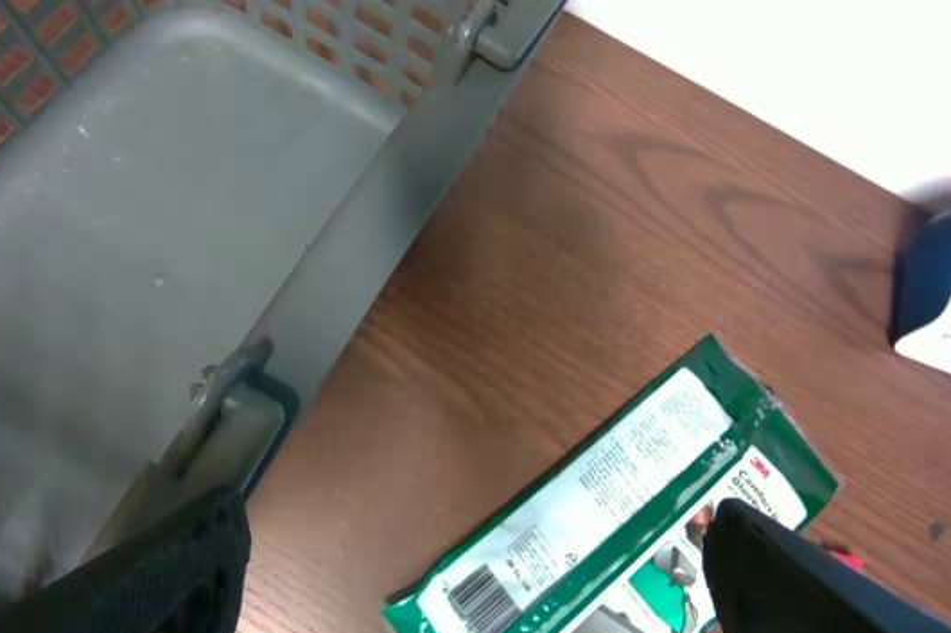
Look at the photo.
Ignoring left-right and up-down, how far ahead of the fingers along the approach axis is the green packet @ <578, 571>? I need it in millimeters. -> 182 millimeters.
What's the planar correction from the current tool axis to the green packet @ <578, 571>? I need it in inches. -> 2.6 inches right, 8.7 inches down.
